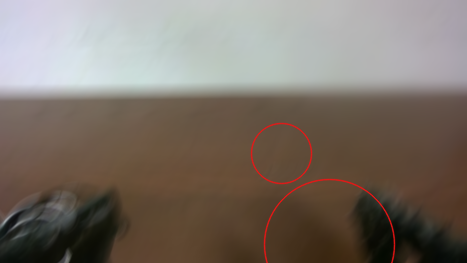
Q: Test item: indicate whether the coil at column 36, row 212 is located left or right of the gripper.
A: left
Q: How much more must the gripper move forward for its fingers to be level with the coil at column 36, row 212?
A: about 14.7 cm
